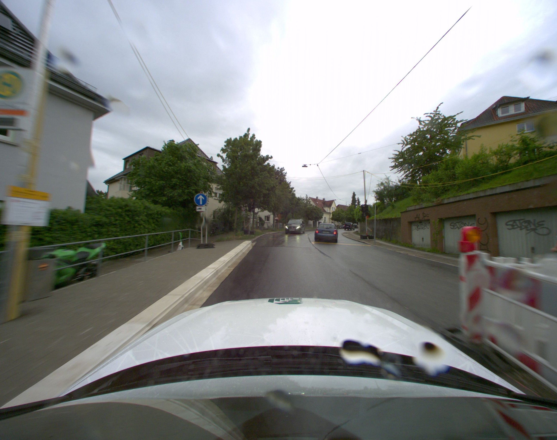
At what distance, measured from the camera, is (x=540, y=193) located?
734 centimetres

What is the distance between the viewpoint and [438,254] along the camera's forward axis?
35.1ft

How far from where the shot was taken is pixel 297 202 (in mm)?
37839

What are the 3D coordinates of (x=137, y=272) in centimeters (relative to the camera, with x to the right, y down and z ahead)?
(-367, 133, 527)

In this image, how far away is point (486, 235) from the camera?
9134mm

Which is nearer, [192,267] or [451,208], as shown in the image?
[192,267]

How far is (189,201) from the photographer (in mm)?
16620

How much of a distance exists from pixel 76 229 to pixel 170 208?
731cm

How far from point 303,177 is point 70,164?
1504 centimetres

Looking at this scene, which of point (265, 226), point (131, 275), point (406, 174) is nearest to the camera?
point (131, 275)

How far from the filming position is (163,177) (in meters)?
15.3

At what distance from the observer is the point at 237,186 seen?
14.7 meters

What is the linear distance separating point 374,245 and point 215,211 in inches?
712

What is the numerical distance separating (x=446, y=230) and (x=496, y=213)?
2944 mm

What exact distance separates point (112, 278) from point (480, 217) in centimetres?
1371

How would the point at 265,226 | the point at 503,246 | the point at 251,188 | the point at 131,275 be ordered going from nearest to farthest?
the point at 131,275 < the point at 503,246 < the point at 251,188 < the point at 265,226

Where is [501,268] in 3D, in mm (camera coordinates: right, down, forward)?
(2191, 496, 2090)

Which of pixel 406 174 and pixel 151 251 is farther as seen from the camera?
pixel 406 174

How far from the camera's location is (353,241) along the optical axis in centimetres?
1651

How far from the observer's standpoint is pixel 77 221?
646 centimetres

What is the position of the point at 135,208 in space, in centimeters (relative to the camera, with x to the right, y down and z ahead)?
(-635, -46, 902)

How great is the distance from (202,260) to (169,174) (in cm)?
1065
